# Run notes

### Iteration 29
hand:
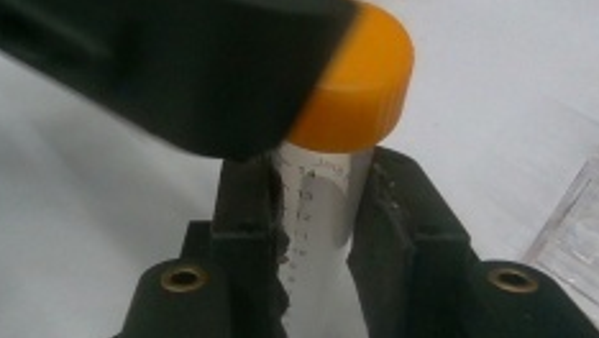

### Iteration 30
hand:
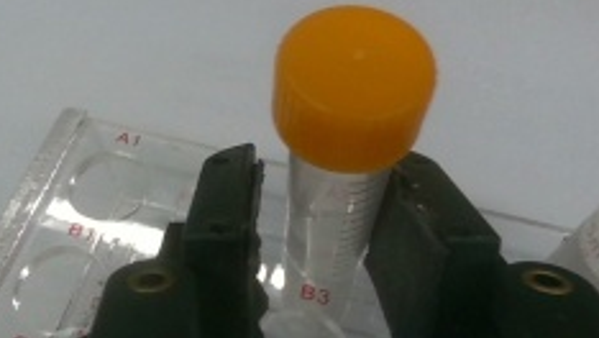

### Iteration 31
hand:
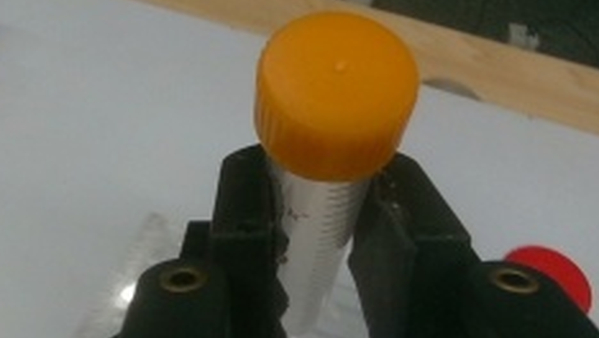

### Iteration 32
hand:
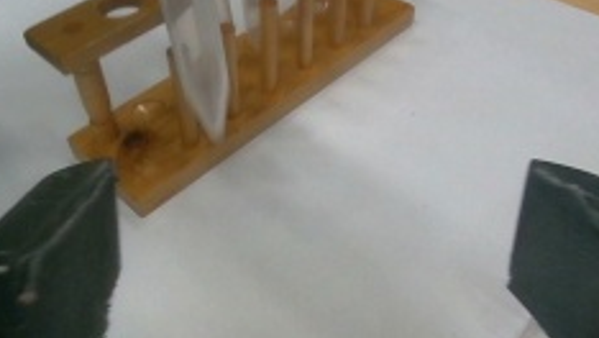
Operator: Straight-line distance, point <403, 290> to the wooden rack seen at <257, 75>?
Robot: 0.154 m.
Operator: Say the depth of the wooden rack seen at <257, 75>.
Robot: 0.333 m.
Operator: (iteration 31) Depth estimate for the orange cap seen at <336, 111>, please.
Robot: 0.057 m.
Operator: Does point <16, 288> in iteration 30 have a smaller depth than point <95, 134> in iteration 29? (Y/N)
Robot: Y.
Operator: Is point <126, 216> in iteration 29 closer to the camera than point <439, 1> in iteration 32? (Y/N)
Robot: Y.
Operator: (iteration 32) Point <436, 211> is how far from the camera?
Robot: 0.285 m.
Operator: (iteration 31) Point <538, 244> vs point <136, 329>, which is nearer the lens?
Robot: Point <136, 329>.
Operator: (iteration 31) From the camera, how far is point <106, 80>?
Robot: 0.331 m.
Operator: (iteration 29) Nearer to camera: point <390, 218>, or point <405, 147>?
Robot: Point <390, 218>.
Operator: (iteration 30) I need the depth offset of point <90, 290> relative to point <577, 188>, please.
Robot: -0.101 m.
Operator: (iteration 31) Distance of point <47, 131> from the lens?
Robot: 0.300 m.
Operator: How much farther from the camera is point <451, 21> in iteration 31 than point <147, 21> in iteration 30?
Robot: 1.232 m.
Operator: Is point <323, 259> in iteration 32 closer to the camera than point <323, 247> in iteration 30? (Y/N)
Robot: N.
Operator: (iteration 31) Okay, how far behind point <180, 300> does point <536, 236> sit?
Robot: 0.229 m.
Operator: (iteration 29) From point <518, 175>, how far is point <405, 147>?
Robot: 0.053 m.
